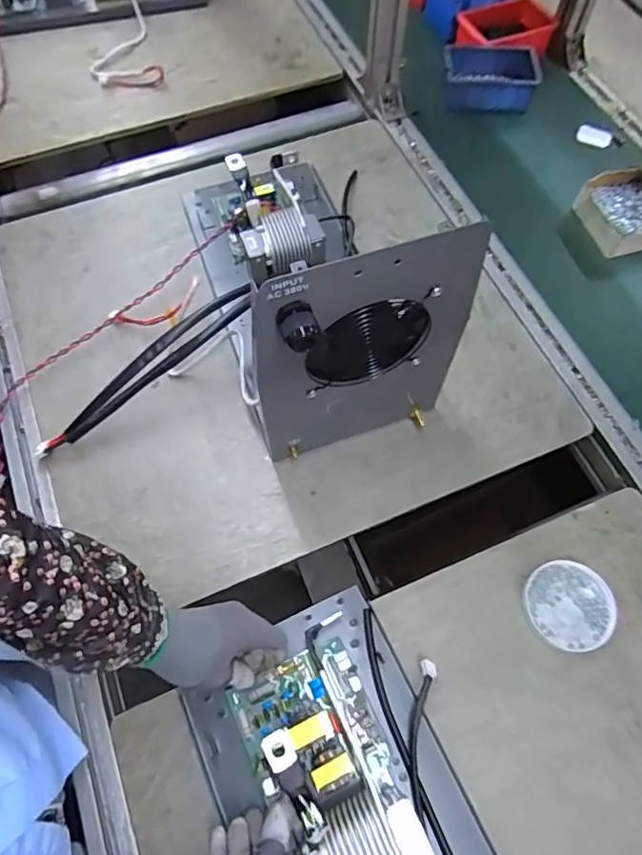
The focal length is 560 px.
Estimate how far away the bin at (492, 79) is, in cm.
91.6
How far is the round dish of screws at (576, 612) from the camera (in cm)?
57.3
